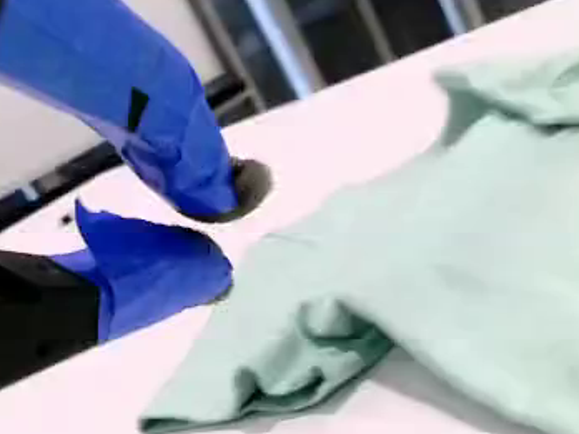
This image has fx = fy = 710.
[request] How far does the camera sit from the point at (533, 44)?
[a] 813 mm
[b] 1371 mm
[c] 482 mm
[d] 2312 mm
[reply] [c] 482 mm
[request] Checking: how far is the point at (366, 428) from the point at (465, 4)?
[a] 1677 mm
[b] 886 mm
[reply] [a] 1677 mm
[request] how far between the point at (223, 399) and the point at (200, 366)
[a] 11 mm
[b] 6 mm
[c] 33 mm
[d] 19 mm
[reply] [c] 33 mm
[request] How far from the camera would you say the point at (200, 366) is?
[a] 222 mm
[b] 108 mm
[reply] [a] 222 mm
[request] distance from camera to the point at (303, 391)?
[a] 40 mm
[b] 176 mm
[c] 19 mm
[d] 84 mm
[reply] [b] 176 mm
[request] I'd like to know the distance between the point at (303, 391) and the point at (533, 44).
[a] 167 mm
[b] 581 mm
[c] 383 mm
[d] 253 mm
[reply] [c] 383 mm
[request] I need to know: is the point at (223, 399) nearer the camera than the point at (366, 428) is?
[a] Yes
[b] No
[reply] [b] No
